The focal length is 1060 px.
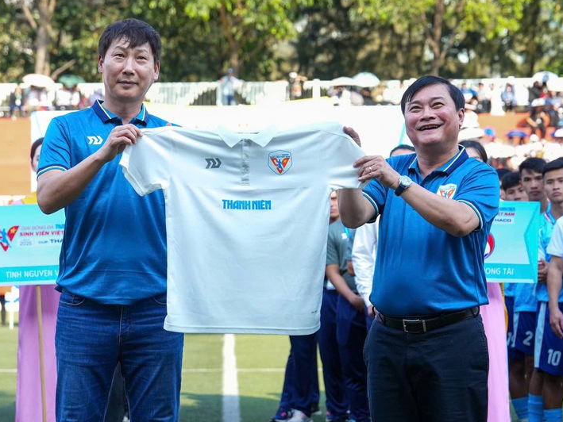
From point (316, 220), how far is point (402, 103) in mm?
655

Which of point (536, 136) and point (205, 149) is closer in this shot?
point (205, 149)

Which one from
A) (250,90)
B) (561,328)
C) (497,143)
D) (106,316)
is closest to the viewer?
(106,316)

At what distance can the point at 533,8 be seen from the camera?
1806 inches

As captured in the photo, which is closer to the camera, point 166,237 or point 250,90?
point 166,237

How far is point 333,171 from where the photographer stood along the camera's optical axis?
428cm

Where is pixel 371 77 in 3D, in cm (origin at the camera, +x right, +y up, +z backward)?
(271, 404, -3217)

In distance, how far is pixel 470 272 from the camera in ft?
14.3

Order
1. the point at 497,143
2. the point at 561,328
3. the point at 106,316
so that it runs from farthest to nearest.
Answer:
the point at 497,143 > the point at 561,328 > the point at 106,316

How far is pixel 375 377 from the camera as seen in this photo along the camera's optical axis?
14.5 ft

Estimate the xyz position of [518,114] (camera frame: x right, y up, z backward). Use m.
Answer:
(7.00, 2.86, -31.77)

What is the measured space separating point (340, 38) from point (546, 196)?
39555 mm

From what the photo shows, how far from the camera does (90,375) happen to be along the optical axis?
4053 millimetres

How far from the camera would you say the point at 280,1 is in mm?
37564

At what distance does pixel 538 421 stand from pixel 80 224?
535cm

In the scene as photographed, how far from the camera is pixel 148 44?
162 inches

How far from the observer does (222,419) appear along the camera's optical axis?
30.3 ft

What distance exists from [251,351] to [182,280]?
10.7 metres

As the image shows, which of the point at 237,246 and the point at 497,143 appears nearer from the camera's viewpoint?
the point at 237,246

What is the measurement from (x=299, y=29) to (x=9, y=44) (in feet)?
42.5

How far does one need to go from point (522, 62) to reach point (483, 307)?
43.2 meters

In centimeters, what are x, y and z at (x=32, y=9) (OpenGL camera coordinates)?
(-1031, 835, -4351)

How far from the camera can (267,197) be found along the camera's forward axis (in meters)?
4.31
